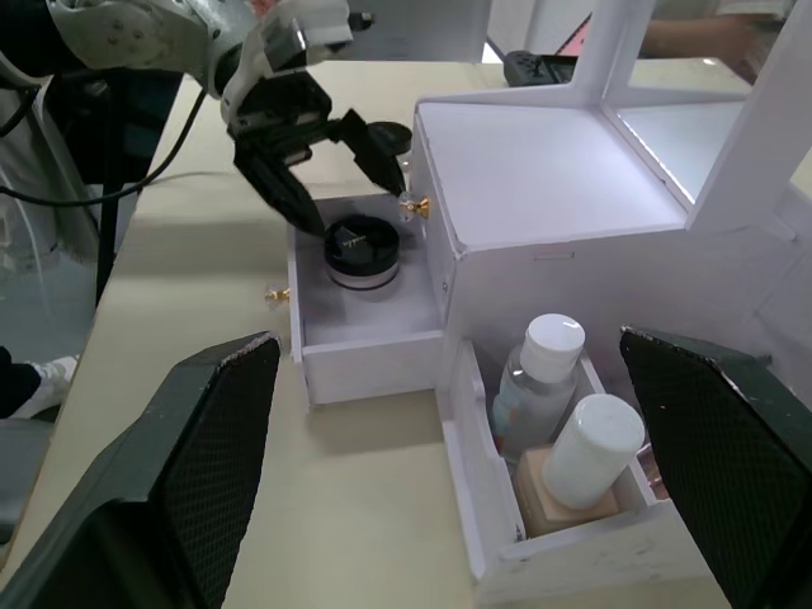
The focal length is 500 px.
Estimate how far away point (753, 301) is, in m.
0.28
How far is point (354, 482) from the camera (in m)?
0.27
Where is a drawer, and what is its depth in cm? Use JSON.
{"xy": [643, 544], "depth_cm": 19.7}
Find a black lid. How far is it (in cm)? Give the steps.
Position in the image: (362, 244)
Opposite edges: (325, 245), (399, 245)
Size in the image = 399 − 325 = 74 px
Physical size ≈ 5.1 cm
Depth = focal length × physical size / size in the image = 500 × 5.1 / 74 = 34.5 cm
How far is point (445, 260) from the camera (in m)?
0.25
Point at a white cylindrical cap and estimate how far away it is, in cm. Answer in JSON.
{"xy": [602, 437], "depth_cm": 16.5}
